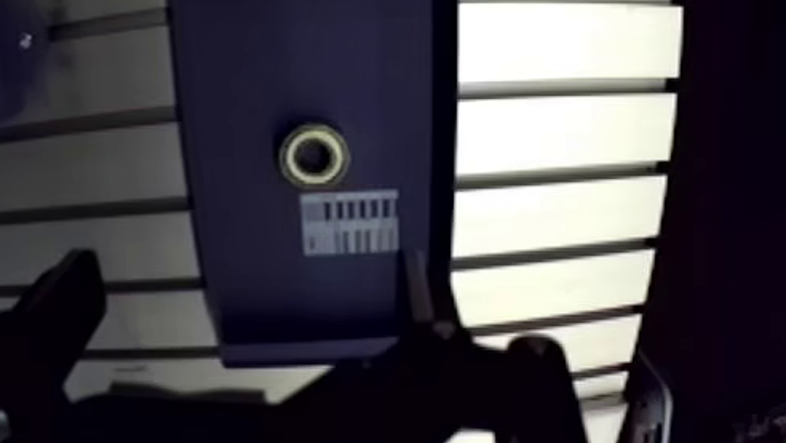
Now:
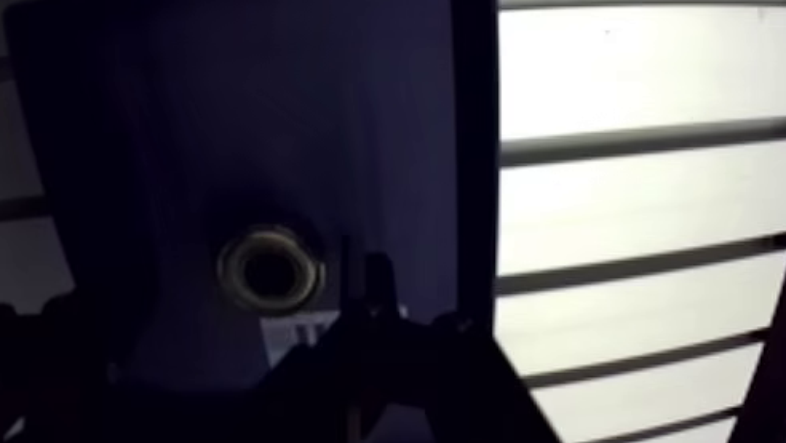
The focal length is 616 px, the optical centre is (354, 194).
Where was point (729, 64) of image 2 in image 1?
[609, 41]
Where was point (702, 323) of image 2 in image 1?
[604, 226]
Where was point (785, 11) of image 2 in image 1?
[648, 8]
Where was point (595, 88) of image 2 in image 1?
[519, 53]
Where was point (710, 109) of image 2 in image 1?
[597, 70]
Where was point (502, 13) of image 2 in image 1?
[461, 5]
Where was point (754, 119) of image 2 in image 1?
[630, 78]
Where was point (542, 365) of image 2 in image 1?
[489, 248]
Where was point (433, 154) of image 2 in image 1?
[418, 87]
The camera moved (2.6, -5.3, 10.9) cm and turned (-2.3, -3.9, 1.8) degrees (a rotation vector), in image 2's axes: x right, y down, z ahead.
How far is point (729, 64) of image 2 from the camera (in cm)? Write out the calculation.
Same point in image 1: (609, 41)
Lens distortion: too large to triangulate
Depth by eye ~ 17.4 cm
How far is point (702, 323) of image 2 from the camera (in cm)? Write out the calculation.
Same point in image 1: (604, 226)
Lens distortion: too large to triangulate
Depth by eye ~ 22.1 cm
